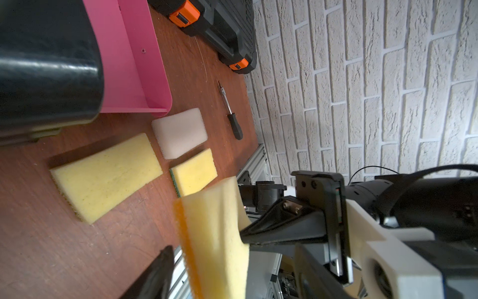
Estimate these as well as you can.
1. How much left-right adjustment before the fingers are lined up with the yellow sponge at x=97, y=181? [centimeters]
Left 17.3 centimeters.
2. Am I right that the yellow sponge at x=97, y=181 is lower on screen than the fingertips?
No.
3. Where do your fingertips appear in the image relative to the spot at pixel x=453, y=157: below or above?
Below.
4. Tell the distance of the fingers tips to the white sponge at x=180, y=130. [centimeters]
26.6 centimeters.
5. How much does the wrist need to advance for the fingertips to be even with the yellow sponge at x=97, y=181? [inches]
4.4 inches.
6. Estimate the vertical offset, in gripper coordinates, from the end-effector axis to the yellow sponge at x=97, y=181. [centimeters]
Down 3.5 centimeters.
